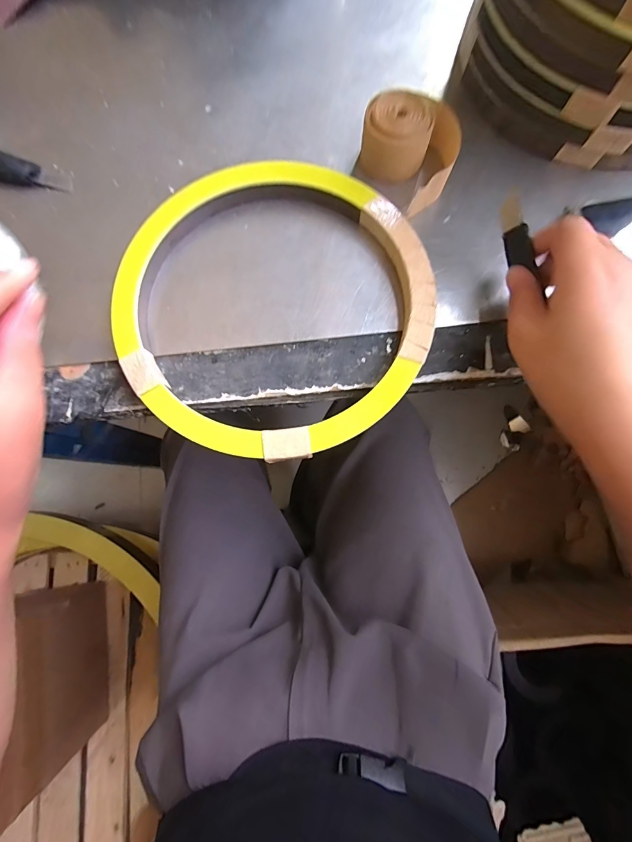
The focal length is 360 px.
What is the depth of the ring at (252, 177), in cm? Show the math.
Opposite edges: (110, 310), (435, 310)
True size ≈ 23.5 cm
Size in pixels = 435 - 110 = 325 px
Distance = focal length × true size / size in pixels = 360 × 23.5 / 325 = 26.0 cm
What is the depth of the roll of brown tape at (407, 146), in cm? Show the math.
Opposite edges: (407, 89), (408, 219)
True size ≈ 10.0 cm
Size in pixels = √((408 - 407)² + (219 - 89)²) = 130 px
Distance = focal length × true size / size in pixels = 360 × 10.0 / 130 = 27.7 cm
